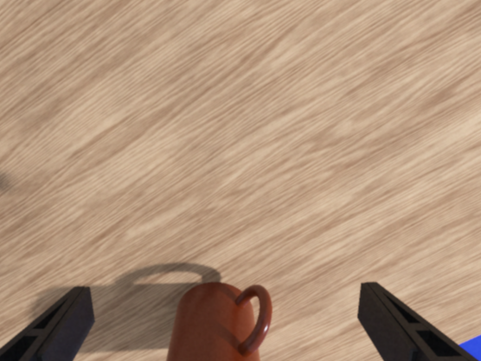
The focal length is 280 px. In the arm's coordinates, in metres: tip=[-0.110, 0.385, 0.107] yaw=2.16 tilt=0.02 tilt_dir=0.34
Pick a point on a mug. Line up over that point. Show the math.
Mug: pixel (219, 330)
Going straight down, the gripper lands at: (224, 186)
Gap right in the picture ≈ -0.006 m
Gap up in the picture ≈ -0.098 m
Picture right, in the arm's axes = (cos(yaw), sin(yaw)) = (cos(2.16), sin(2.16)) = (-0.556, 0.831)
Picture up, in the arm's axes = (-sin(yaw), cos(yaw)) = (-0.831, -0.556)
Move = gap right × picture right + gap up × picture up = -0.006 × (-0.556, 0.831) + (-0.098) × (-0.831, -0.556) = (0.085, 0.050) m
New position = tip + move = (-0.110, 0.385) + (0.085, 0.050) = (-0.025, 0.435) m
Distance to move = √(0.085² + 0.050²) = 0.099 m
Lined up to begin with (within 0.02 m)? 0.099 ≥ 0.02, so no
